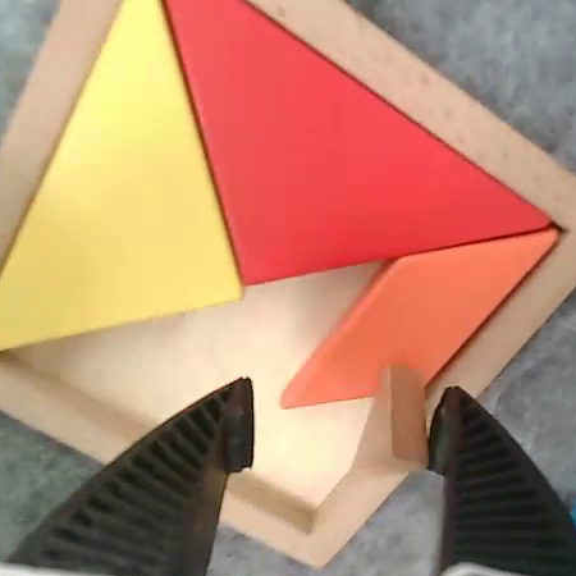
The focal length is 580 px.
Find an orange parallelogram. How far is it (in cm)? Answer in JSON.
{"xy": [426, 314], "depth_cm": 13.3}
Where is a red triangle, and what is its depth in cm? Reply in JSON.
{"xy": [323, 142], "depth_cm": 11.9}
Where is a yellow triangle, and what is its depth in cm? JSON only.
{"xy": [119, 205], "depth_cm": 12.5}
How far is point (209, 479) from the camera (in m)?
0.101
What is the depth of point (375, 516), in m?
0.165
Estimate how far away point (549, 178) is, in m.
0.121
